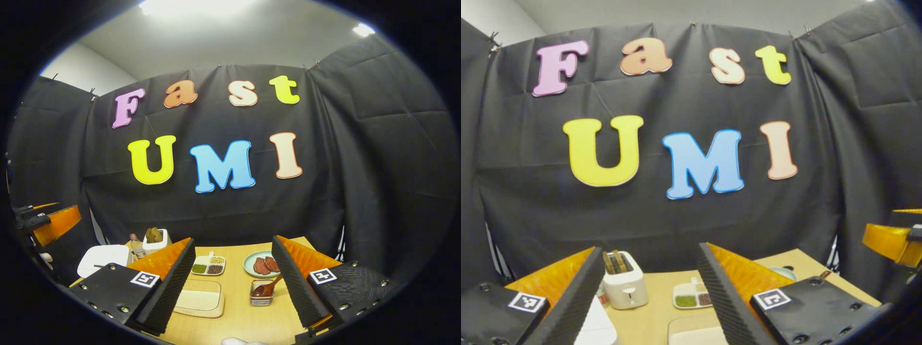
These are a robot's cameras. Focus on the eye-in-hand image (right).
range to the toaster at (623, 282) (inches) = 21.7
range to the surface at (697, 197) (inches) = 38.0
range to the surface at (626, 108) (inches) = 34.4
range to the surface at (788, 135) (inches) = 41.6
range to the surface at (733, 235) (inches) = 39.9
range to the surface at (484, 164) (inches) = 26.4
